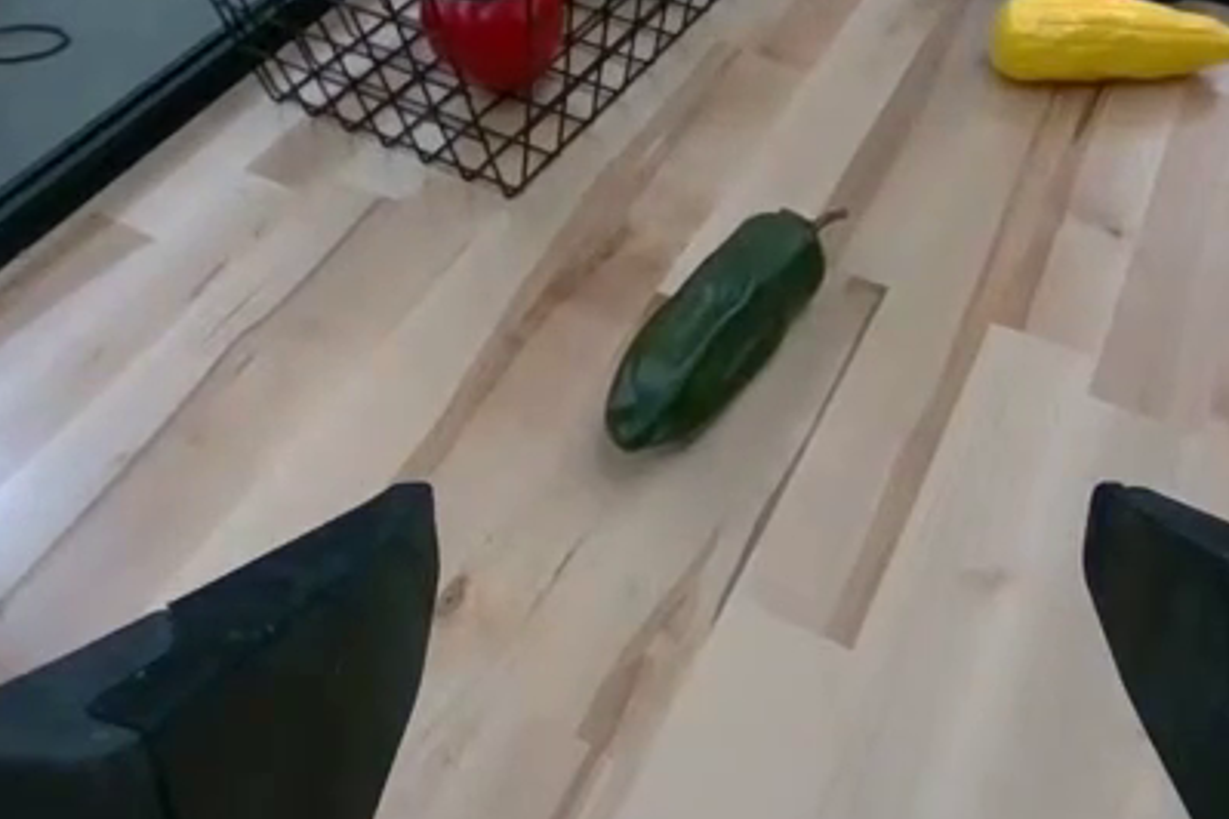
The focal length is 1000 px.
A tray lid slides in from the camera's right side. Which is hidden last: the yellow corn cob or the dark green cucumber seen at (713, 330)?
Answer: the dark green cucumber
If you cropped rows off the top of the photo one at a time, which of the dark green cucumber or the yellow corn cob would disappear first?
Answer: the yellow corn cob
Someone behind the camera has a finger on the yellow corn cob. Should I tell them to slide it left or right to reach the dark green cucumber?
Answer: left
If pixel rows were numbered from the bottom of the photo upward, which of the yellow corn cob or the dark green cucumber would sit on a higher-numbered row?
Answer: the yellow corn cob
